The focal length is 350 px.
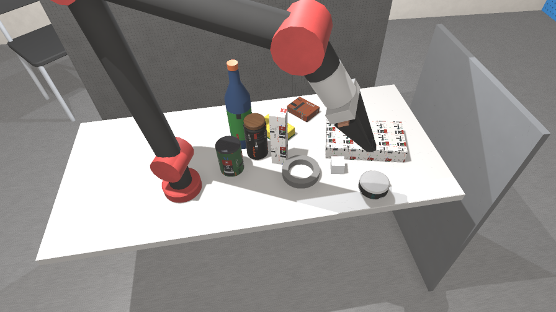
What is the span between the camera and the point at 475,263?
162.8 cm

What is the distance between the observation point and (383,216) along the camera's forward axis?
71.37 inches

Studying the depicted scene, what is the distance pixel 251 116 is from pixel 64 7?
0.723m

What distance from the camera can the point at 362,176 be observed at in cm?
101.5

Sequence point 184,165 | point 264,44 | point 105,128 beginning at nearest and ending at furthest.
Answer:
point 264,44
point 184,165
point 105,128

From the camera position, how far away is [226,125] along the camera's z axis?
1.230 m

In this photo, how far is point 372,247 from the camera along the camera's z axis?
5.569 feet

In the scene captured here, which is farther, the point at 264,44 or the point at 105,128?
the point at 105,128

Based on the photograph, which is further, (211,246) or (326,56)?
(211,246)

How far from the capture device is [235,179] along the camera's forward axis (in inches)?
41.96

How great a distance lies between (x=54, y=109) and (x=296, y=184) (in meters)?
2.222

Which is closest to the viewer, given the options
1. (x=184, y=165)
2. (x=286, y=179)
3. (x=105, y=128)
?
(x=184, y=165)

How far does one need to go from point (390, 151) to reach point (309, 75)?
1.840 feet

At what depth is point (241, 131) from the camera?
3.586 ft

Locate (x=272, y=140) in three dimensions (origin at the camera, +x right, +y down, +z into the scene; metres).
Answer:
(-0.017, -0.044, 1.031)

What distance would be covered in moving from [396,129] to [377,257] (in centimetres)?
78.6

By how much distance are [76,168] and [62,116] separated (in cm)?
159.5

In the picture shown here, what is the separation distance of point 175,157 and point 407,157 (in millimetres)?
699

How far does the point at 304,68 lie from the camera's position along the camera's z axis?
560 millimetres

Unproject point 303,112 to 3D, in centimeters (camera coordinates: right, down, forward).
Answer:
(8.9, -15.0, 122.3)

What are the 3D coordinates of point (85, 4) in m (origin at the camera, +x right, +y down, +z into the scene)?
(-0.342, -0.271, 0.627)

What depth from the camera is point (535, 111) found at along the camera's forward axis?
231.9cm

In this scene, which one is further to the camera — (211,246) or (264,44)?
(211,246)
